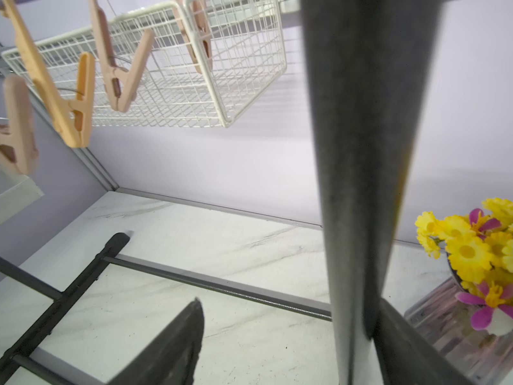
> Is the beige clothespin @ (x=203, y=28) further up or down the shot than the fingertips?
Up.
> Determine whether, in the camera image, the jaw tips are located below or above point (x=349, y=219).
Below.
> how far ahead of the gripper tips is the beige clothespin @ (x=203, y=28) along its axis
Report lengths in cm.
12.0 cm.
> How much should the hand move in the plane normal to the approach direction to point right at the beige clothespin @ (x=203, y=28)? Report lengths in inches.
Left: 2.3 in, up: 4.5 in.
